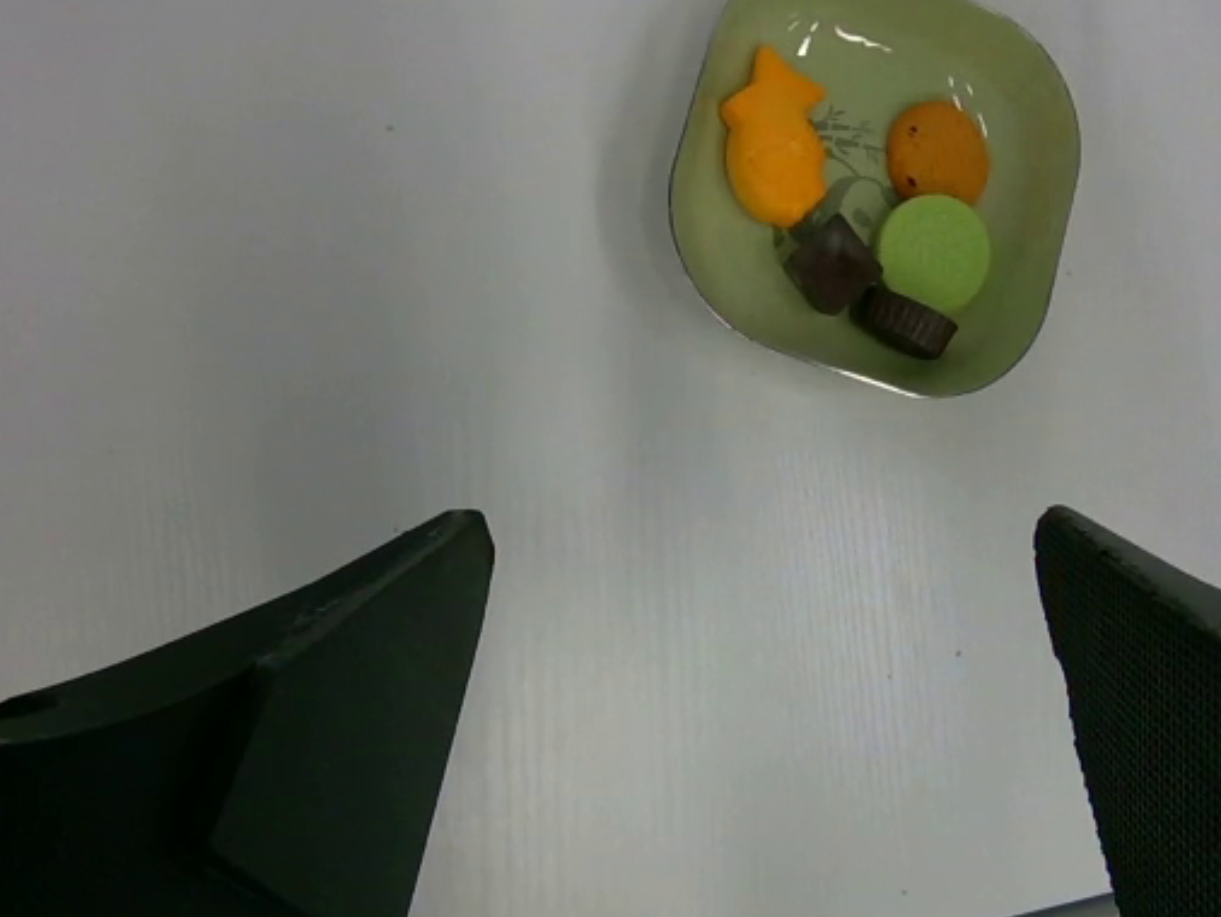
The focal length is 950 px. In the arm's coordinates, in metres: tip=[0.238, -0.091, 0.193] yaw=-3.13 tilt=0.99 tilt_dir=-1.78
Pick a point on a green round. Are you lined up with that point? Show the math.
Green round: pixel (932, 242)
Where the gripper would land if lowered vertically: (595, 512)
Offset right in the picture ≈ 0.117 m
Offset up in the picture ≈ 0.096 m
Picture right, in the arm's axes = (cos(yaw), sin(yaw)) = (cos(-3.13), sin(-3.13)) = (-1.000, -0.012)
Picture up, in the arm's axes = (-sin(yaw), cos(yaw)) = (0.012, -1.000)
Move = offset right × picture right + offset up × picture up = 0.117 × (-1.000, -0.012) + 0.096 × (0.012, -1.000) = (-0.116, -0.097) m
Goal = tip + move = (0.238, -0.091) + (-0.116, -0.097) = (0.122, -0.188) m
Length of the move = √((-0.116)² + (-0.097)²) = 0.151 m
Lined up (within 0.02 m)? 0.151 ≥ 0.02, so no
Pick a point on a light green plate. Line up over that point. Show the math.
Light green plate: pixel (872, 30)
Where the gripper would land if lowered vertically: (595, 512)
Offset right in the picture ≈ 0.094 m
Offset up in the picture ≈ 0.172 m
Picture right, in the arm's axes = (cos(yaw), sin(yaw)) = (cos(-3.13), sin(-3.13)) = (-1.000, -0.012)
Picture up, in the arm's axes = (-sin(yaw), cos(yaw)) = (0.012, -1.000)
Move = offset right × picture right + offset up × picture up = 0.094 × (-1.000, -0.012) + 0.172 × (0.012, -1.000) = (-0.092, -0.173) m
Goal = tip + move = (0.238, -0.091) + (-0.092, -0.173) = (0.146, -0.264) m
Length of the move = √((-0.092)² + (-0.173)²) = 0.196 m
Already lined up (within 0.02 m)? 0.196 ≥ 0.02, so no
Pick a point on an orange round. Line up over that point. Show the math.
Orange round: pixel (937, 150)
Where the gripper would land if lowered vertically: (595, 512)
Offset right in the picture ≈ 0.122 m
Offset up in the picture ≈ 0.131 m
Picture right, in the arm's axes = (cos(yaw), sin(yaw)) = (cos(-3.13), sin(-3.13)) = (-1.000, -0.012)
Picture up, in the arm's axes = (-sin(yaw), cos(yaw)) = (0.012, -1.000)
Move = offset right × picture right + offset up × picture up = 0.122 × (-1.000, -0.012) + 0.131 × (0.012, -1.000) = (-0.120, -0.132) m
Goal = tip + move = (0.238, -0.091) + (-0.120, -0.132) = (0.118, -0.223) m
Length of the move = √((-0.120)² + (-0.132)²) = 0.178 m
Already lined up (within 0.02 m)? 0.178 ≥ 0.02, so no
